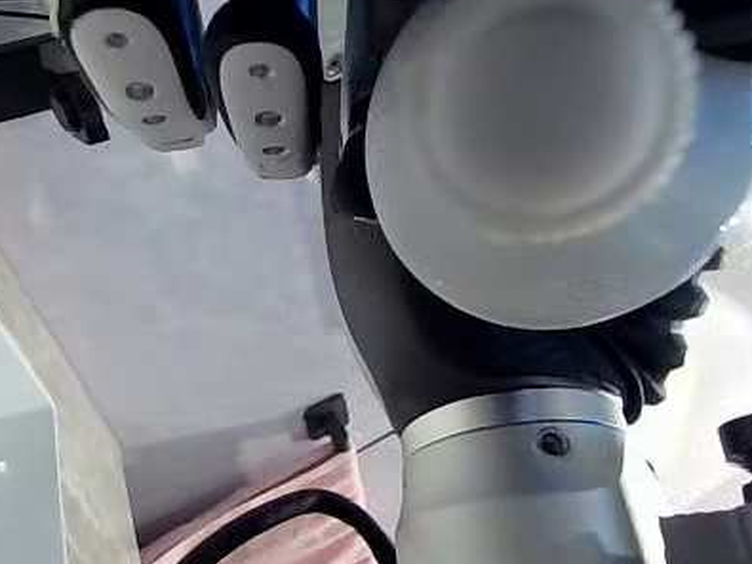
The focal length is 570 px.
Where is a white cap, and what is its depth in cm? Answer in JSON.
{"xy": [534, 111], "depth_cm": 9.5}
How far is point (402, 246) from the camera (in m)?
0.11
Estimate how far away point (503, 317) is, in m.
0.12
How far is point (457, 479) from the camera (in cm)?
16.5
